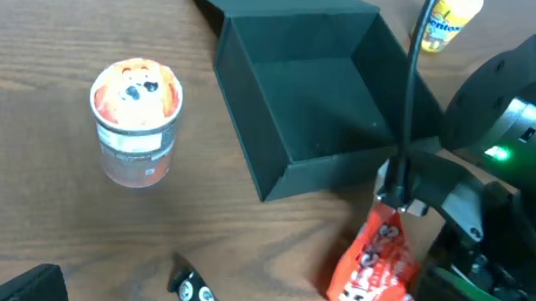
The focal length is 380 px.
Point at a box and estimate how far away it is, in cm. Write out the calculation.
Position in the image: (311, 63)
Edges: (219, 82), (383, 23)
Apparent size = sqrt((383 - 219)**2 + (82 - 23)**2) = 174 px
Actual size ~ 21.1 cm
Depth = focal length * actual size / apparent size = 380 * 21.1 / 174 = 46.1 cm
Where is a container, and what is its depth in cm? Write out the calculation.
Position in the image: (136, 88)
Edges: (96, 122), (177, 122)
Apparent size = 177 - 96 = 81 px
Actual size ~ 6.0 cm
Depth = focal length * actual size / apparent size = 380 * 6.0 / 81 = 28.1 cm
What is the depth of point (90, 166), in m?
0.360
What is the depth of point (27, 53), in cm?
40.9
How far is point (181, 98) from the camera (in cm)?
30.4
